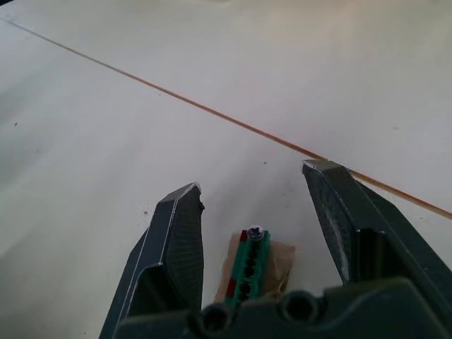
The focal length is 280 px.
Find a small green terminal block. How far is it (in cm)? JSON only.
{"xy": [248, 272], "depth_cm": 10.6}
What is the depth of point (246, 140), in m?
0.17
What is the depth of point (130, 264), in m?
0.07
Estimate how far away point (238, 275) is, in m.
0.11
